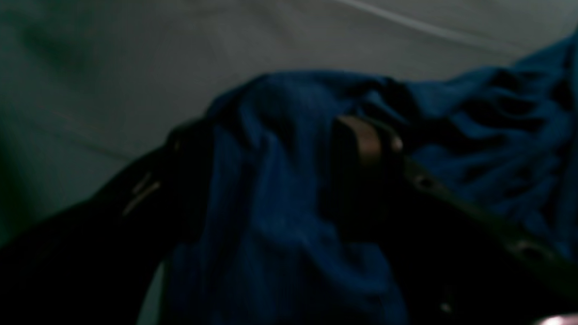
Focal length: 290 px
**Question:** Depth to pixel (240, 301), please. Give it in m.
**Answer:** 0.16 m

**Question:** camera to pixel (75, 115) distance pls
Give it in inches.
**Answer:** 7 in

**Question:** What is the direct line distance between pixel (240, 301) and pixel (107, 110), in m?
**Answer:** 0.14 m

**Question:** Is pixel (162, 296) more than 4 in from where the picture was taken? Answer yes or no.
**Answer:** yes

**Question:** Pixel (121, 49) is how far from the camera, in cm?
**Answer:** 18 cm

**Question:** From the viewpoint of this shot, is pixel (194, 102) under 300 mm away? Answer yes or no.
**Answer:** yes

